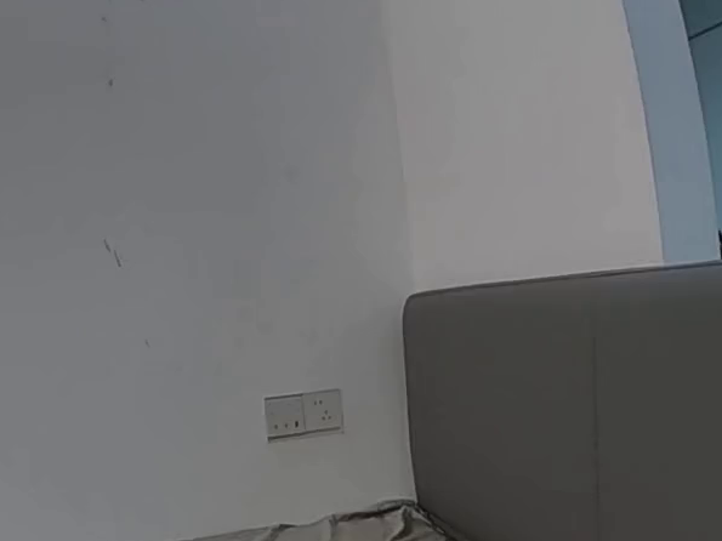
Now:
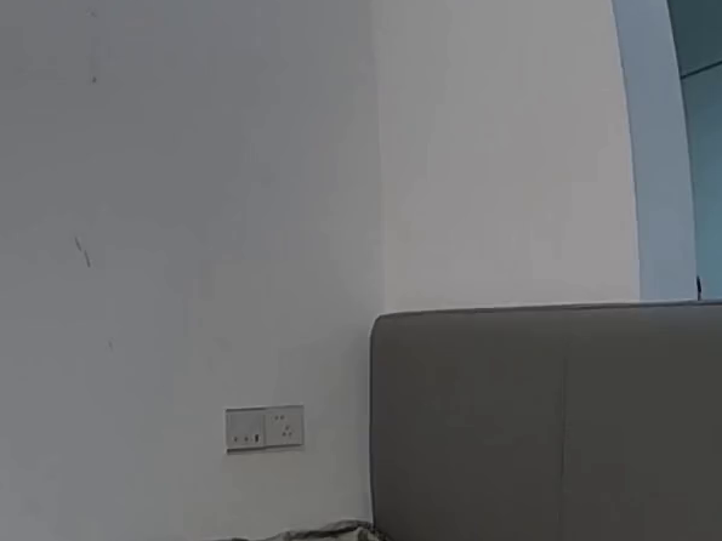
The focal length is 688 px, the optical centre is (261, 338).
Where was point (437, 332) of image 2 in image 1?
[463, 309]
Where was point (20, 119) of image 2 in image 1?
[39, 128]
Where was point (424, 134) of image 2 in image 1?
[439, 112]
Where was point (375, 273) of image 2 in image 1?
[402, 254]
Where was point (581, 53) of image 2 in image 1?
[587, 22]
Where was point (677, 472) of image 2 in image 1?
[707, 431]
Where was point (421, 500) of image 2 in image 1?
[459, 476]
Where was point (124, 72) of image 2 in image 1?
[138, 73]
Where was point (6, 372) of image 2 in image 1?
[45, 377]
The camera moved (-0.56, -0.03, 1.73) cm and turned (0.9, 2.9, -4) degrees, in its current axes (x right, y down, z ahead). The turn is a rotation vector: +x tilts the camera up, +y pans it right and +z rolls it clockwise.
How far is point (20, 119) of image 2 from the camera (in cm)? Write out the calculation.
Match in image 1: (39, 128)
Lens distortion: too large to triangulate
Depth by eye ≈ 140.4 cm
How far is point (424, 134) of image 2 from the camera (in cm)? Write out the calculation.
Match in image 1: (439, 112)
Lens distortion: too large to triangulate
Depth by eye ≈ 134.1 cm
